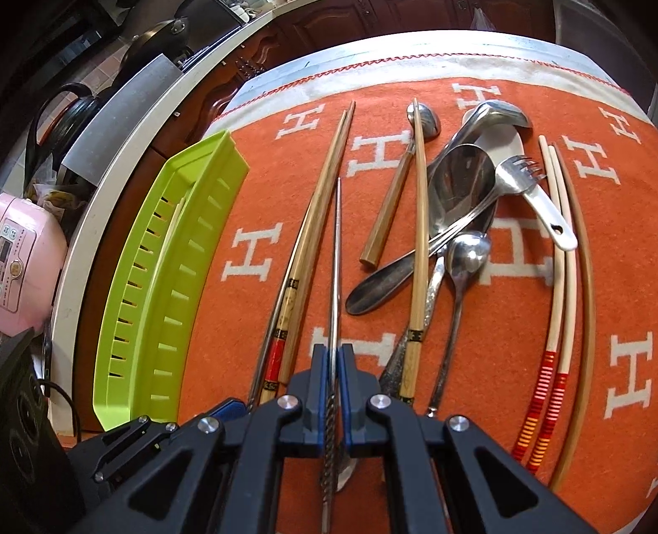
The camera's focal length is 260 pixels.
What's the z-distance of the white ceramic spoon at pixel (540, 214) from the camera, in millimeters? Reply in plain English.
Looking through the camera, the white ceramic spoon at pixel (540, 214) is about 92 millimetres away.

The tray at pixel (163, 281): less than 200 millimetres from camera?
yes

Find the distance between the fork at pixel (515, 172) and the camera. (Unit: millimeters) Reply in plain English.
From where the picture was taken, the fork at pixel (515, 172) is about 106 millimetres away.

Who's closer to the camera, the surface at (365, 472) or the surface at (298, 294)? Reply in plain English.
Between the surface at (365, 472) and the surface at (298, 294), the lens is nearest to the surface at (365, 472).

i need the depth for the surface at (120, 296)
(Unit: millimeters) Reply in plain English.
The camera sees the surface at (120, 296) at a depth of 199 millimetres.

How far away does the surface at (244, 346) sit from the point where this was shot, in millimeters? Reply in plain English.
From the lens, the surface at (244, 346) is about 153 millimetres away.

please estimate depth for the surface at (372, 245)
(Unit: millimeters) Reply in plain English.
In camera coordinates, the surface at (372, 245) has a depth of 135 millimetres.

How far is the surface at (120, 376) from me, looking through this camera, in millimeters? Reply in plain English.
The surface at (120, 376) lies at roughly 187 millimetres from the camera.

